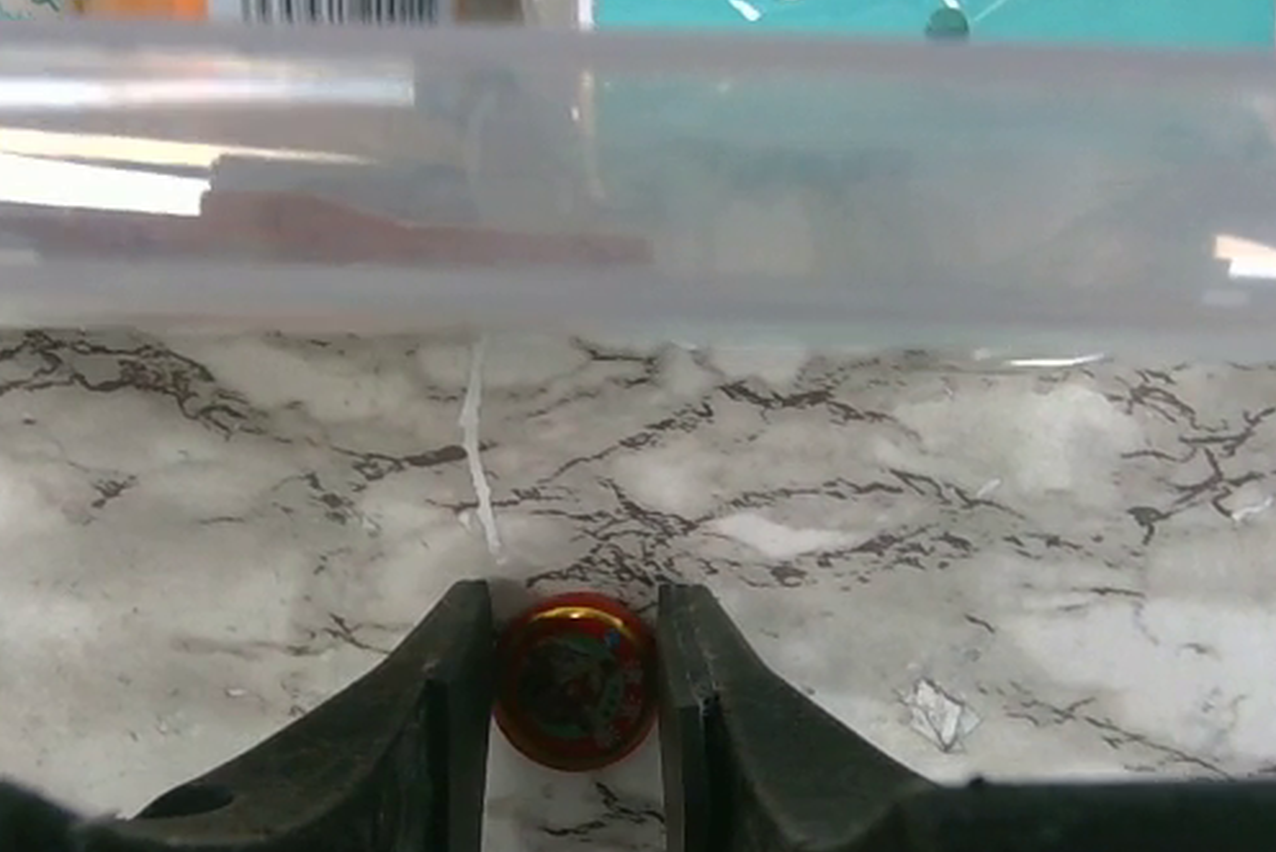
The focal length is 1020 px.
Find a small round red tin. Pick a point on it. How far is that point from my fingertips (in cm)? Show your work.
Where the fingertips would meet: pixel (578, 603), depth ≈ 14.9 cm
Small round red tin: pixel (577, 680), depth ≈ 14.9 cm
Ahead = object depth − fingertip depth = 14.9 − 14.9 = 0.0 cm
Right of the fingertips ≈ 0.0 cm
Down from the fingertips ≈ 1.2 cm
Straight-line distance = √(ahead² + right² + down²) = √(0.0² + 0.0² + 1.2²) = 1.2 cm
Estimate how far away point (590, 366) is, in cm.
15.1
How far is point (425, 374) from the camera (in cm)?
15.2
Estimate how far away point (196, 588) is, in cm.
15.5
